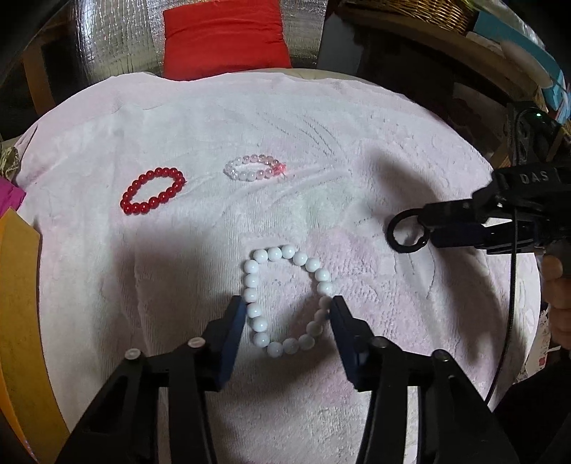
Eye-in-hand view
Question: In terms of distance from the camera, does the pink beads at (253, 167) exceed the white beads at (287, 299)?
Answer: yes

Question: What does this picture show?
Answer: It shows two black grippers working around bracelets and a dark ring on a pale surface.

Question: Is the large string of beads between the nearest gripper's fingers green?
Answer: No, it's white.

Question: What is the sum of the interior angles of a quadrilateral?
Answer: The interior angles of a quadrilateral add up to 360 degrees.

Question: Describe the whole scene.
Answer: Several bead bracelets and a dark ring-shaped item are on a pale, speckled surface. A black gripper reaches in from the bottom around a white bracelet, while another black gripper at the right is at the dark ring. A red cushion-like object and some woven items are in the background.

